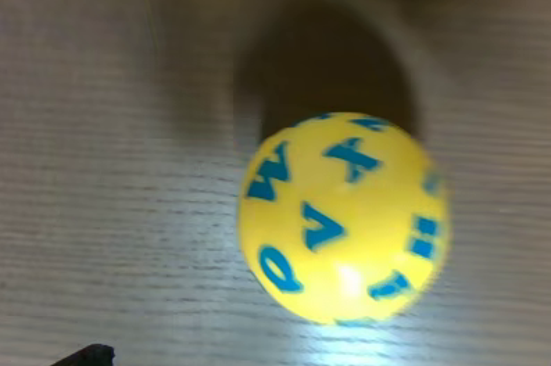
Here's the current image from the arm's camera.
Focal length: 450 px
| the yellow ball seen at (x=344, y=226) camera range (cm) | 11.3 |
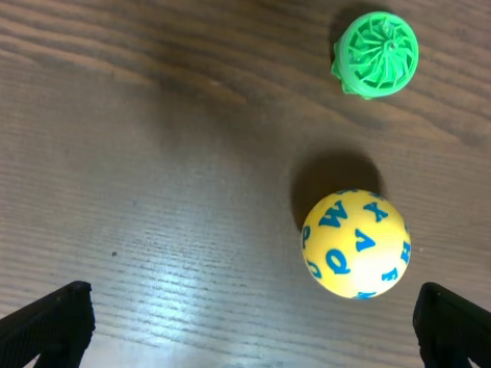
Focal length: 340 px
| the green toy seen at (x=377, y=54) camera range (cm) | 20.7 |
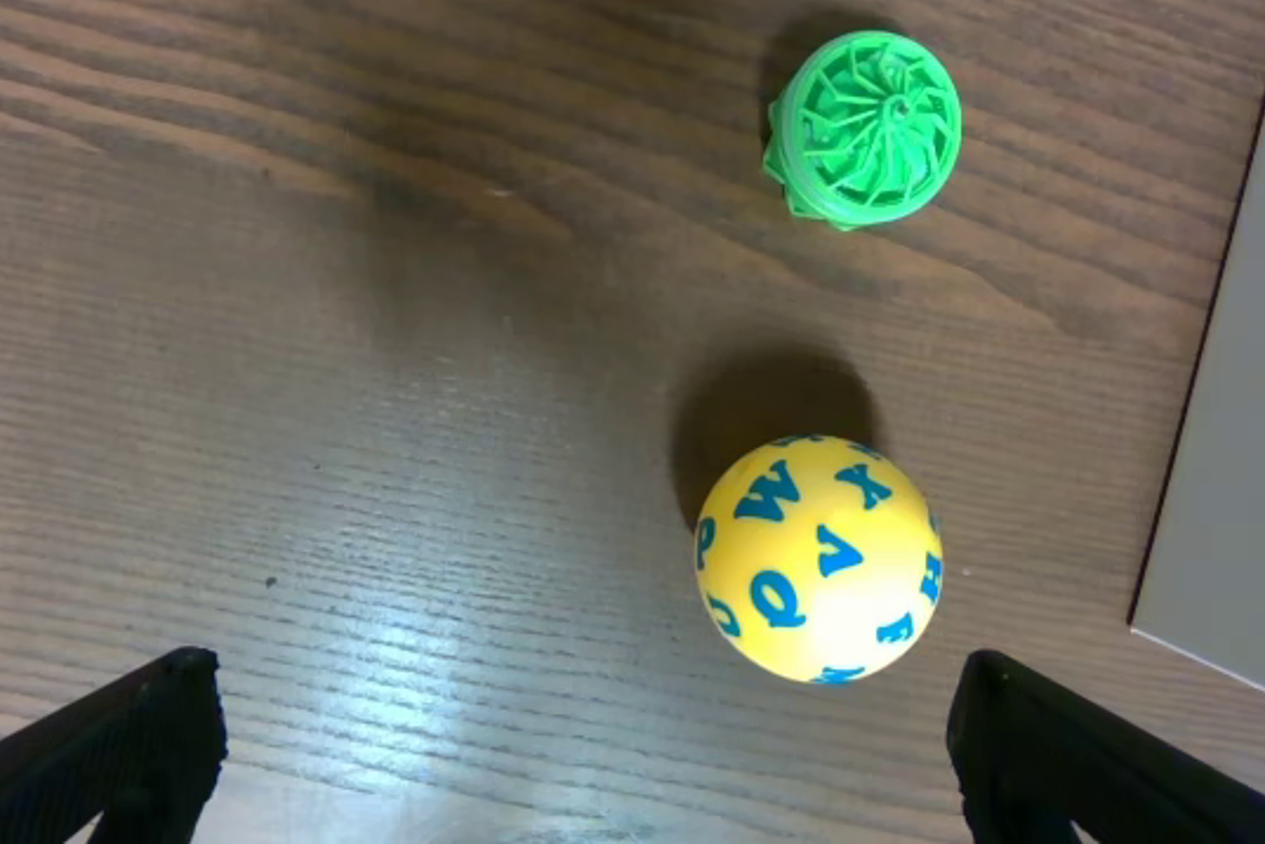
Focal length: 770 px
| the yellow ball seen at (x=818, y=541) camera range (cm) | 18.2 |
